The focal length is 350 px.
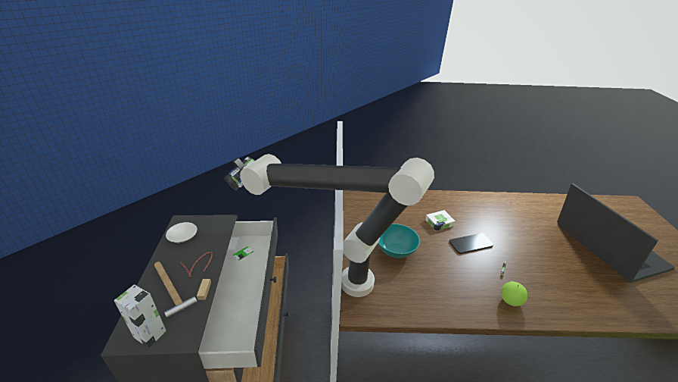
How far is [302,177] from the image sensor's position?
0.904 m

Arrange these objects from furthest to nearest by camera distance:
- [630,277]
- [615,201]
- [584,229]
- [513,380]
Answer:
[513,380]
[615,201]
[584,229]
[630,277]

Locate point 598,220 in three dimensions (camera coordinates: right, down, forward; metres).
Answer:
(0.923, 0.106, 1.244)

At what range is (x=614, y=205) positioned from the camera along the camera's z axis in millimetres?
1553

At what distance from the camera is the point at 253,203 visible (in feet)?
9.371

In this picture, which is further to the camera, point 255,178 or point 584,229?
point 584,229

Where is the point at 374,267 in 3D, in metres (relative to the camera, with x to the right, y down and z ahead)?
(0.125, 0.264, 1.213)

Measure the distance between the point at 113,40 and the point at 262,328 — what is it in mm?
2137

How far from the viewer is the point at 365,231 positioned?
3.174 feet

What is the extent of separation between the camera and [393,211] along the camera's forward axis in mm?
882

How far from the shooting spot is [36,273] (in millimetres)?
2200

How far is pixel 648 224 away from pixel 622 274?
419 millimetres

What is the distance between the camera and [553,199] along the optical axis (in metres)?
1.576

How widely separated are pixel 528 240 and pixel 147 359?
143.1 centimetres

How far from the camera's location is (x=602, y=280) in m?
1.196

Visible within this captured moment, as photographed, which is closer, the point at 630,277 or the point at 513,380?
the point at 630,277

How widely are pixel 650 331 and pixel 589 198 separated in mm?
447
